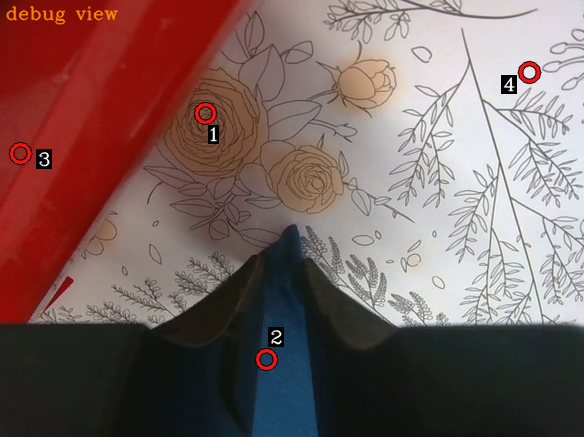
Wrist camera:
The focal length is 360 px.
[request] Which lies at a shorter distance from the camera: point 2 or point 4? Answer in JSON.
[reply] {"estimate": "point 4"}
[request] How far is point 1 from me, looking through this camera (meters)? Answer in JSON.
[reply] {"estimate_m": 0.128}
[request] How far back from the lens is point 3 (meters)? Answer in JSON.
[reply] {"estimate_m": 0.136}
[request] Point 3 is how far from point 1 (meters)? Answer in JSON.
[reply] {"estimate_m": 0.075}
